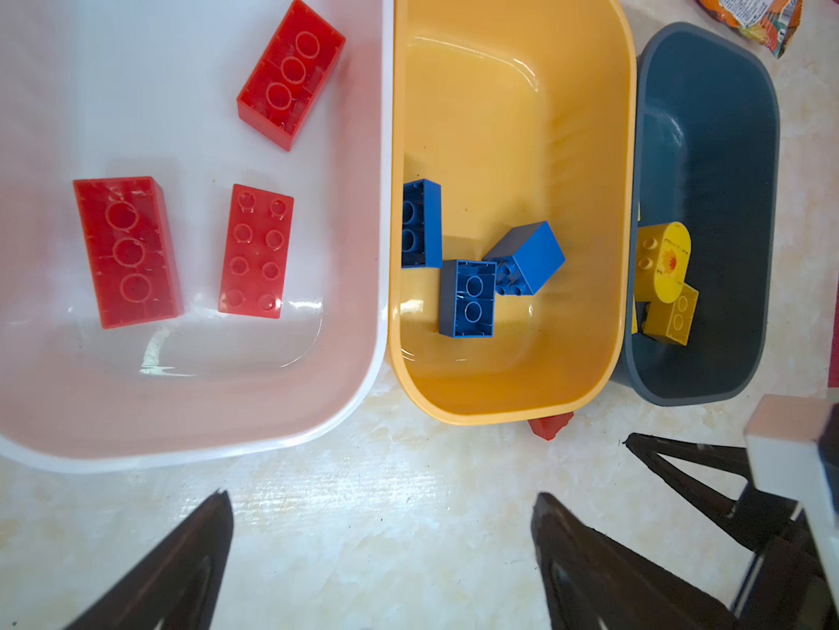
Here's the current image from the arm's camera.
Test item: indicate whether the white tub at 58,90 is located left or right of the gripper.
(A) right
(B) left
B
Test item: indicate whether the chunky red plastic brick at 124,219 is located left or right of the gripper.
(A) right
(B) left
B
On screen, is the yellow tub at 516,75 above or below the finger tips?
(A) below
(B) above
B
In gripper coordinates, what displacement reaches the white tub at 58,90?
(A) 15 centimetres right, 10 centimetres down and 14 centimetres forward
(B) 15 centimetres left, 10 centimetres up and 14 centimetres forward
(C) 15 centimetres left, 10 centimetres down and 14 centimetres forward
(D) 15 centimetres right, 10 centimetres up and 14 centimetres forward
B
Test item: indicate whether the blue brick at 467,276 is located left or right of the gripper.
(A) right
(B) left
A
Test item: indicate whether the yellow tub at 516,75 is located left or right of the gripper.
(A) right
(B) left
A
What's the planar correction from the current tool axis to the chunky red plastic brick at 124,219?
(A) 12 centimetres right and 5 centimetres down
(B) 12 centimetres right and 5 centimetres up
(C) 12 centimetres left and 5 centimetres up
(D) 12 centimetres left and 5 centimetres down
C
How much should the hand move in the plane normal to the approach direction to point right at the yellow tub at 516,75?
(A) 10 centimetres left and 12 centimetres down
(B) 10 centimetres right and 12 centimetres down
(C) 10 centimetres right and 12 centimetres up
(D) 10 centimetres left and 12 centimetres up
C
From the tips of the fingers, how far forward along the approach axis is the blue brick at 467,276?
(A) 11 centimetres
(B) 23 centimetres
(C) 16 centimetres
C
